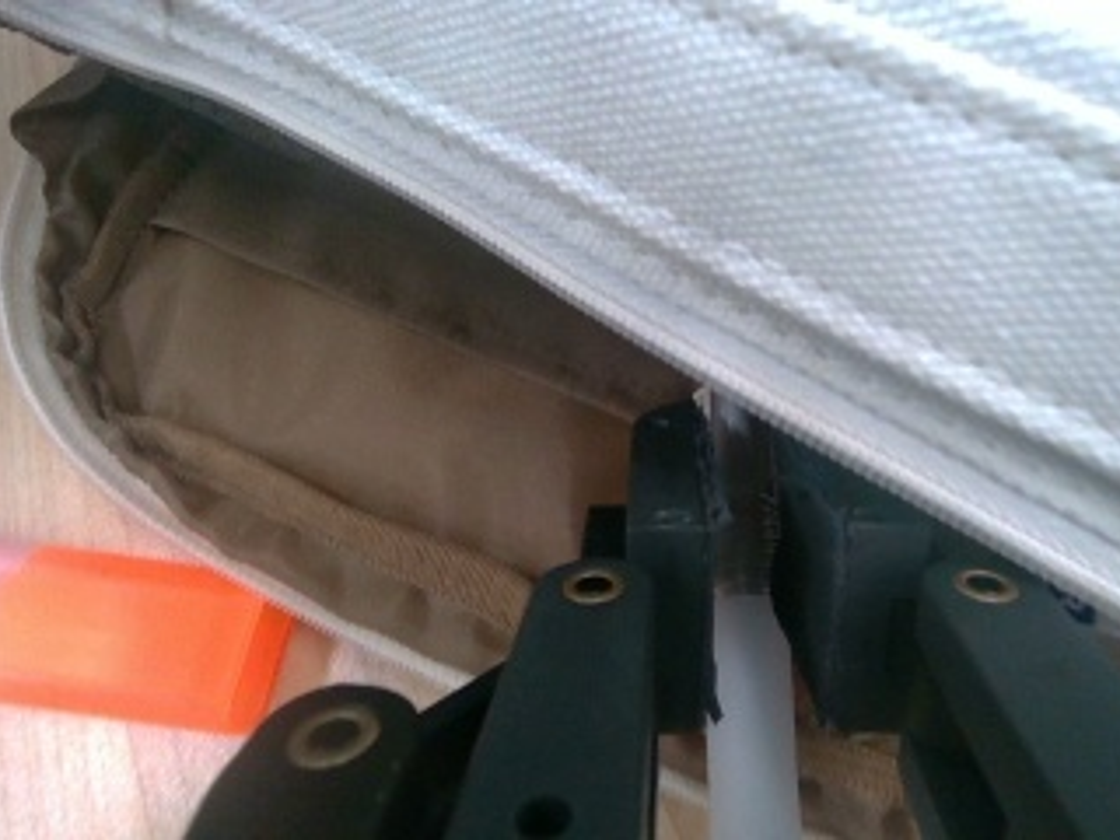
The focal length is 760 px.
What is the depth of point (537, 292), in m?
0.136
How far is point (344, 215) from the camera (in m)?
0.139
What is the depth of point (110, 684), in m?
0.110
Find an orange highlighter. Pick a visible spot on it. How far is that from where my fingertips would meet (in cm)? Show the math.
Where the fingertips would meet: at (734, 463), depth: about 11.2 cm
Orange highlighter: at (78, 631), depth: about 11.3 cm
Forward = object depth - fingertip depth = 11.3 - 11.2 = 0.1 cm
Right of the fingertips: about -9.8 cm
Down from the fingertips: about 2.5 cm
Straight-line distance = sqrt(forward^2 + right^2 + down^2) = sqrt(0.1^2 + (-9.8)^2 + 2.5^2) = 10.1 cm
